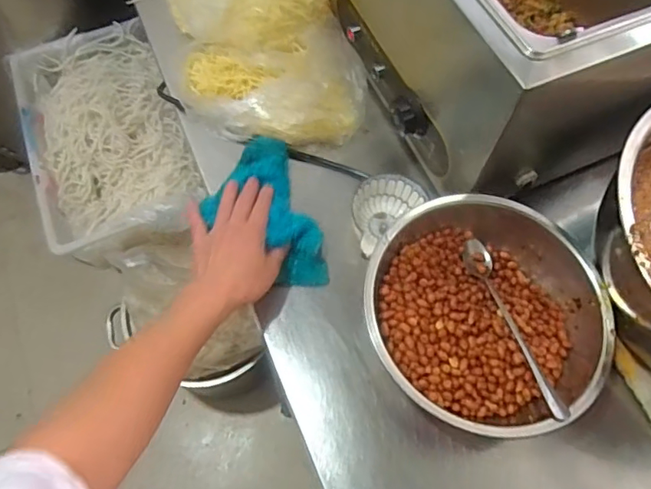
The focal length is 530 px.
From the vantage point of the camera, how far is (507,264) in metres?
0.550

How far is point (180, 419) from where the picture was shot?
49.09 inches

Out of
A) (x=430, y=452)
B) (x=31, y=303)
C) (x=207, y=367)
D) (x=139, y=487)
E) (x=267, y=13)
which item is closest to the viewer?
(x=430, y=452)

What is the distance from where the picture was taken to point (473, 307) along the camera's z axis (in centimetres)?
51.7

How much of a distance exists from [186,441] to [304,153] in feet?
2.901

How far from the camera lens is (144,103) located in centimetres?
99.7

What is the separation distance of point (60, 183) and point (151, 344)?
27.11 inches

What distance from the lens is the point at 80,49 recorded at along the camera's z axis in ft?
3.501

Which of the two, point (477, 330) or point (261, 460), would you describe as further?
point (261, 460)

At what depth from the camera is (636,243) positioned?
1.369 feet

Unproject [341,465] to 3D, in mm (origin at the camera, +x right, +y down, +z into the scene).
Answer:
(14, 197, 492)

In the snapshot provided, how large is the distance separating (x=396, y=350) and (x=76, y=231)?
68.8cm

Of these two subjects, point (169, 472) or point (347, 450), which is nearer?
point (347, 450)

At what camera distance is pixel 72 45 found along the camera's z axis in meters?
1.060

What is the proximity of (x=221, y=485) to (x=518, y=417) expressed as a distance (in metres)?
0.947

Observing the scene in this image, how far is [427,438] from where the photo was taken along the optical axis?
500 millimetres

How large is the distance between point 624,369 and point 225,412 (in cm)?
96.9

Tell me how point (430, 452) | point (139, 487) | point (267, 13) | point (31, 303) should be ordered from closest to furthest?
point (430, 452) → point (267, 13) → point (139, 487) → point (31, 303)

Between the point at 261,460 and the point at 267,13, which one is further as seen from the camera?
the point at 261,460

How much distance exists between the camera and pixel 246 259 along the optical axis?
497 mm

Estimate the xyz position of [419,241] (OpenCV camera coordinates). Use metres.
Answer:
(0.094, -0.004, 0.536)

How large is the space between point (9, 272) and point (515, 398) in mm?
1444

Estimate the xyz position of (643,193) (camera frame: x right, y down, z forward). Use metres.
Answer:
(0.304, -0.050, 0.509)
